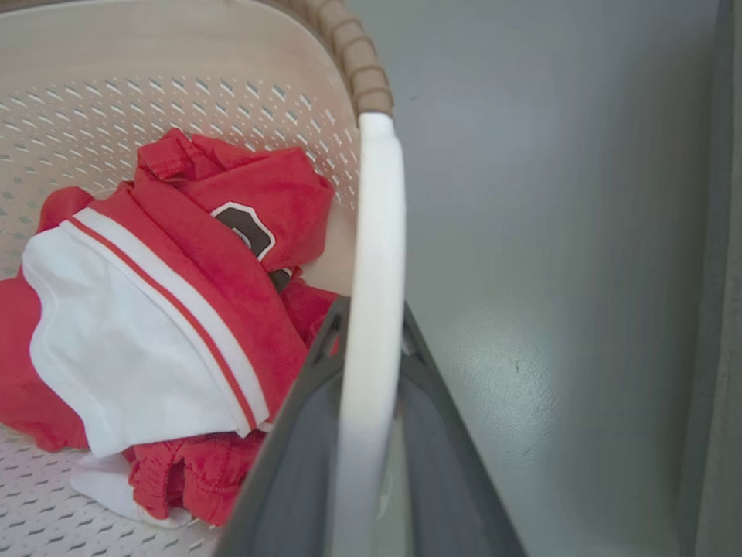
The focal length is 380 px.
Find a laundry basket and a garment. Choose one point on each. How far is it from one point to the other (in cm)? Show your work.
Laundry basket: pixel (18, 91), depth ~ 18.0 cm
Garment: pixel (169, 350), depth ~ 16.2 cm
Difference in the image plane ~ 15.3 cm
Depth difference = 18.0 - 16.2 = 1.8 cm
Straight-line distance = sqrt(difference in the image plane**2 + depth difference**2) = sqrt(15.3**2 + 1.8**2) = 15.4 cm
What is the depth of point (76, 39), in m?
0.15
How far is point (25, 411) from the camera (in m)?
0.20
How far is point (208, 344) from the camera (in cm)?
16.4
